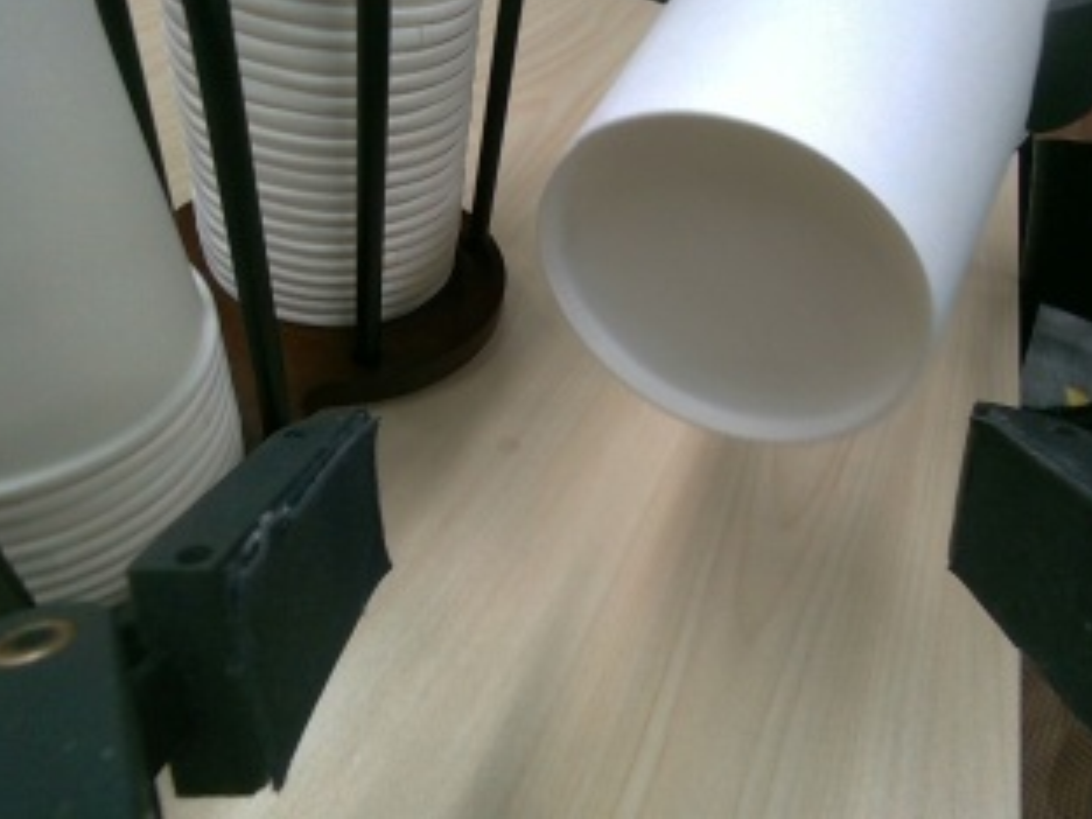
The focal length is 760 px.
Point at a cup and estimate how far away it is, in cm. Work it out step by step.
Location: (764, 204)
Edges: (611, 91), (972, 242)
Size in the image = √((972 − 611)² + (242 − 91)²) = 391 px
Actual size ≈ 5.0 cm
Distance from the camera = focal length × actual size / size in the image = 760 × 5.0 / 391 = 9.7 cm
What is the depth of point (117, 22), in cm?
16.3
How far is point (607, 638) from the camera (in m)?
0.183
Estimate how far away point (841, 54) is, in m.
0.091
